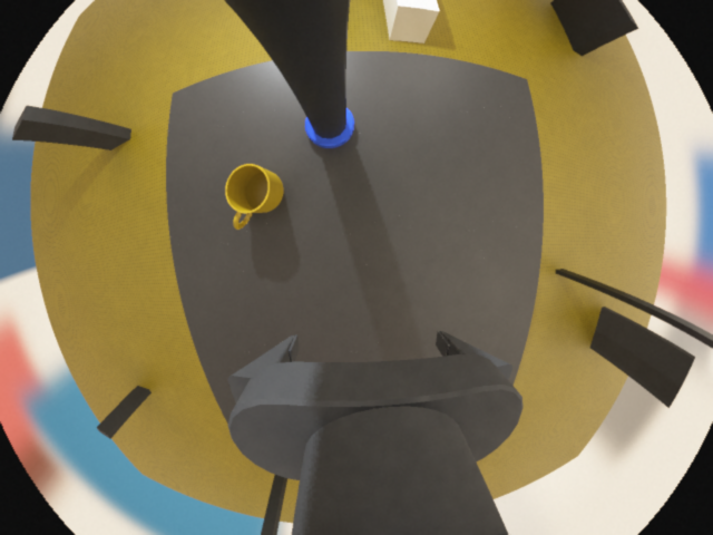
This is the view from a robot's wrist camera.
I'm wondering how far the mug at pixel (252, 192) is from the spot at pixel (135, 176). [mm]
1572
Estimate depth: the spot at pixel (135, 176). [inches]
42.9
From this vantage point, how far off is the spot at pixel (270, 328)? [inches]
19.2
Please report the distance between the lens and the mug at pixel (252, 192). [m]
0.420
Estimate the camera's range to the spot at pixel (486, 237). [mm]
454
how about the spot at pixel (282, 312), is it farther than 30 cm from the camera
Yes
